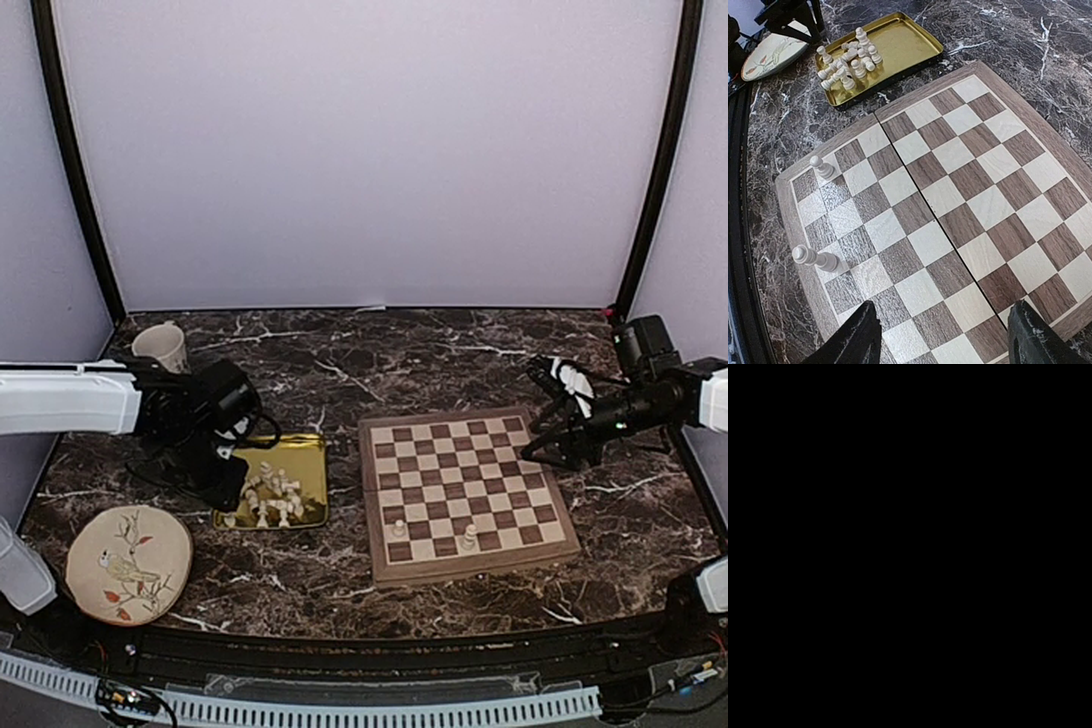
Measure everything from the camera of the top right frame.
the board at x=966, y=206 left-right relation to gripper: right
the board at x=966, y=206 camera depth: 21.8 cm
